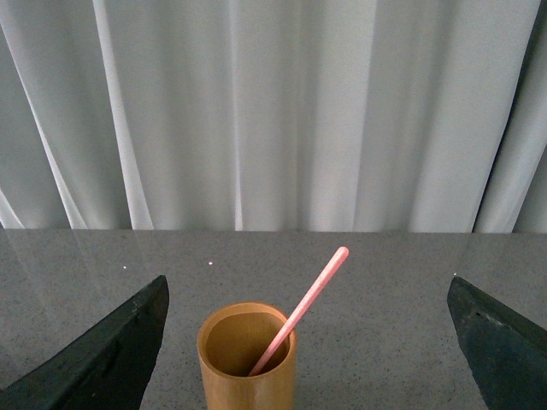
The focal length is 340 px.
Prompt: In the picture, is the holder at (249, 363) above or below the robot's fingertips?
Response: below

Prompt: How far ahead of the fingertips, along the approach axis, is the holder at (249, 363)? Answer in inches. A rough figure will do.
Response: approximately 5 inches

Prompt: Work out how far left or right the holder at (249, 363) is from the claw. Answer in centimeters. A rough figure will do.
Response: left: 3 centimeters

